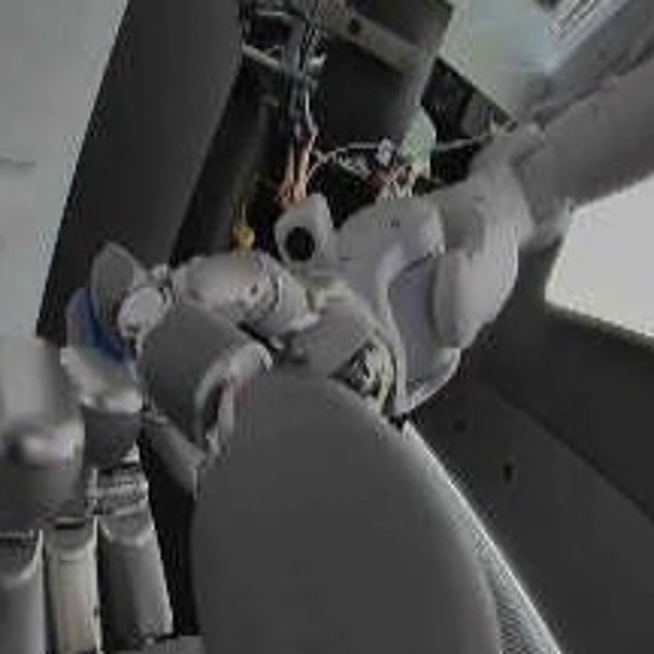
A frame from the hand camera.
The camera is separated from pixel (92, 52) by 7.4 inches.
Of pixel (34, 201) and pixel (7, 204), the more remote from the camera is pixel (34, 201).
A string stretched from pixel (7, 204) to pixel (92, 52) would measure 3.4 inches.
The camera is separated from pixel (43, 292) by 9.3 inches.
The straight-line distance between pixel (140, 52) and pixel (161, 1) is 1.4 inches.
